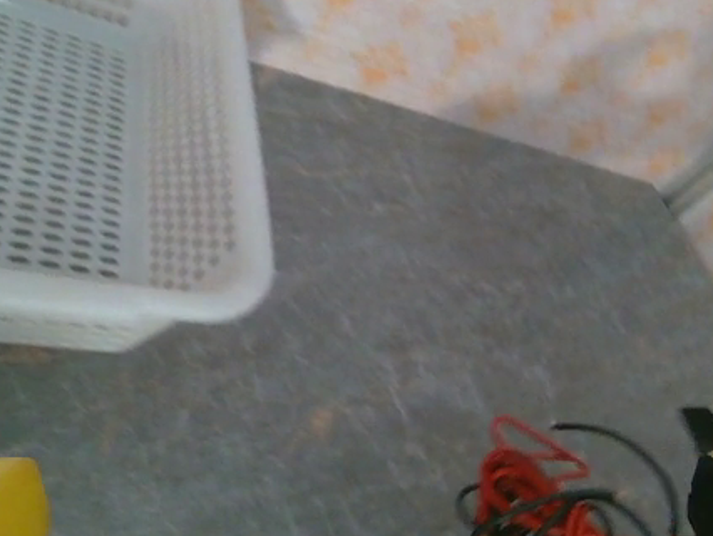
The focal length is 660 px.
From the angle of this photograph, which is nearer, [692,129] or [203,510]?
[203,510]

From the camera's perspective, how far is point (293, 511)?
1.167 feet

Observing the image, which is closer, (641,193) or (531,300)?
(531,300)

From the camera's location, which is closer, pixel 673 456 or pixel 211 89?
pixel 211 89

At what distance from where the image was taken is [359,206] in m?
0.535

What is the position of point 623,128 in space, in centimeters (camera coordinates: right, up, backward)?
(31.5, 16.5, -76.8)

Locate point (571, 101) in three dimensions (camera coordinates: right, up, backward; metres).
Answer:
(0.236, 0.183, -0.714)

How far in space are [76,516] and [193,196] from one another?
17.1 cm

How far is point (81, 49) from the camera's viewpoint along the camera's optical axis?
475mm

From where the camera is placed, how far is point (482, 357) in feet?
1.644

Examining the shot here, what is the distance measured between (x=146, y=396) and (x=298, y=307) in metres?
0.122

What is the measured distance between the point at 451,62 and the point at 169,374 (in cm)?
42.4

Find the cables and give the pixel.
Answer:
(539,528)

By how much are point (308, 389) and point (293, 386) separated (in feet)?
0.034

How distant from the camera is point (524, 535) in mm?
286

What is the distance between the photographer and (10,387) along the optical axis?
321mm

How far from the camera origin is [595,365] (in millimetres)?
562

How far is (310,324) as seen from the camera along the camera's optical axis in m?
0.438
